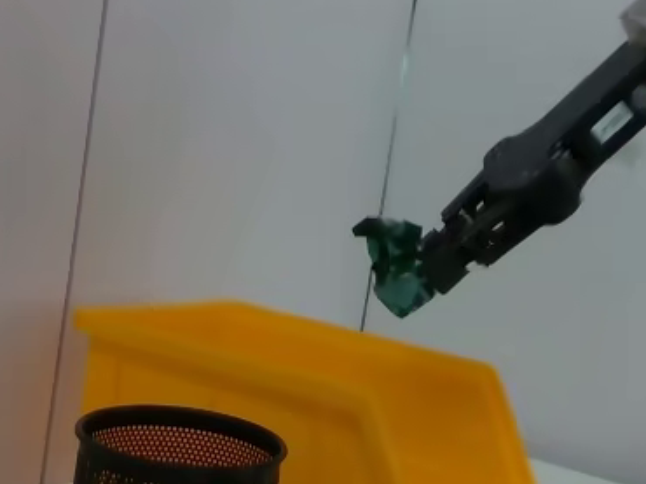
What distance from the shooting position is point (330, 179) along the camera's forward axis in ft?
2.866

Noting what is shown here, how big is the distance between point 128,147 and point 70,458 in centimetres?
19.3

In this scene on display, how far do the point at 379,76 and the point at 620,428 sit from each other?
0.356m

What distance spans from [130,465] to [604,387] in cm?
59.9

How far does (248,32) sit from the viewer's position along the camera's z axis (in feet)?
2.396

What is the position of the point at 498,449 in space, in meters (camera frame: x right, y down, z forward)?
(0.092, 0.110, 0.566)

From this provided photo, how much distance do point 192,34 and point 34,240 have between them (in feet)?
0.586

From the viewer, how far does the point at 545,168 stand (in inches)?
20.02

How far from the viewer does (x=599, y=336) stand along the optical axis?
35.15 inches

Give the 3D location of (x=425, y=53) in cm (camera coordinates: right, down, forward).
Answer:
(9.0, -16.7, 94.8)

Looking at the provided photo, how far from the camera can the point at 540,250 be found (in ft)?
2.990

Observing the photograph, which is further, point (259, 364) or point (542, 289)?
point (542, 289)

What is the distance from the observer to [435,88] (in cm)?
94.5

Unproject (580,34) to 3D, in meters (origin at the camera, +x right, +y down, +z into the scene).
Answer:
(0.213, -0.173, 0.897)

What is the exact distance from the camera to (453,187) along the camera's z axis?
94.0cm

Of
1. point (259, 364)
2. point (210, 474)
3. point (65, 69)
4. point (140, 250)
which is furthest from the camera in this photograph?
point (140, 250)

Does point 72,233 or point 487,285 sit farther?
point 487,285

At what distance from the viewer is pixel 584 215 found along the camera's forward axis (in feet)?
2.945

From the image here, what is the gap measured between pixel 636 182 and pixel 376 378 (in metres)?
0.375

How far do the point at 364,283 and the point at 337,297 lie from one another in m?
0.049

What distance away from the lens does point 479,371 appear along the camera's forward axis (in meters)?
0.577

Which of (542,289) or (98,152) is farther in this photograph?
(542,289)

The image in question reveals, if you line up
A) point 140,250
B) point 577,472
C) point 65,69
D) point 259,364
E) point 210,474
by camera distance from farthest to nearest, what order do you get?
point 577,472
point 140,250
point 65,69
point 259,364
point 210,474
